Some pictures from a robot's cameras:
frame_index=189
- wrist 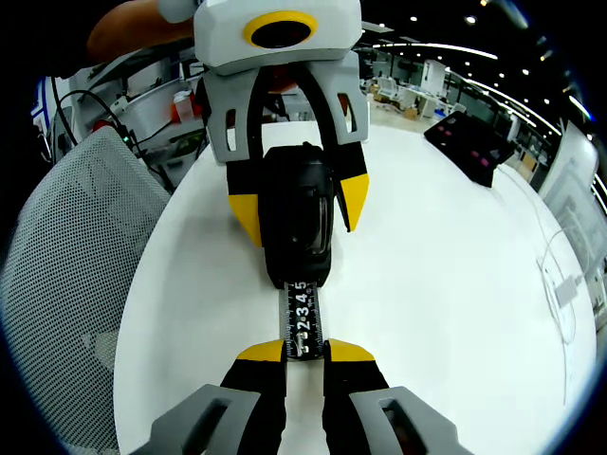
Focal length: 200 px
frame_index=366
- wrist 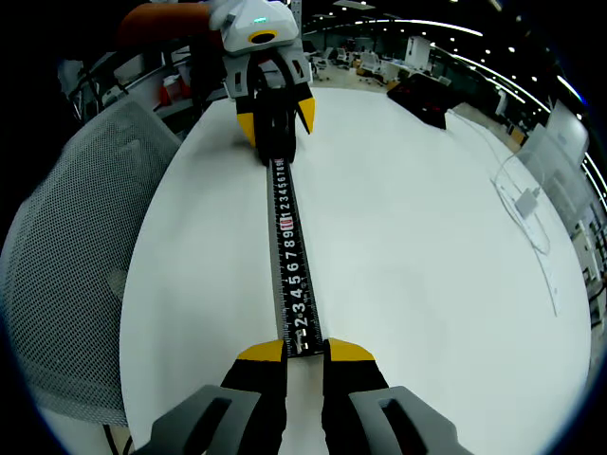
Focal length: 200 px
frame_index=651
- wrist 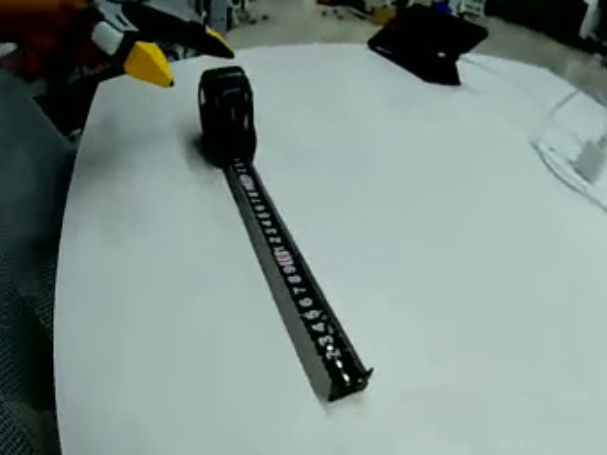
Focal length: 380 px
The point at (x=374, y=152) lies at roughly 37.5 centimeters from the camera.
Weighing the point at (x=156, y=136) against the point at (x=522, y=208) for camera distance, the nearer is the point at (x=522, y=208).
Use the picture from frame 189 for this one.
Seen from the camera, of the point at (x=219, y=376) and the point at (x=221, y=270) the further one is the point at (x=221, y=270).
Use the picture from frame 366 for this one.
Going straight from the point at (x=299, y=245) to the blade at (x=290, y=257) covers 1.3 centimeters.
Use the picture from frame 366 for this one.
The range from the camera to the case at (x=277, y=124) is 20.6 centimeters.
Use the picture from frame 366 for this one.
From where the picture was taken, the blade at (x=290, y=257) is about 15.3 centimeters away.
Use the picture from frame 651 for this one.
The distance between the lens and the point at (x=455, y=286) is 25.4 centimeters.
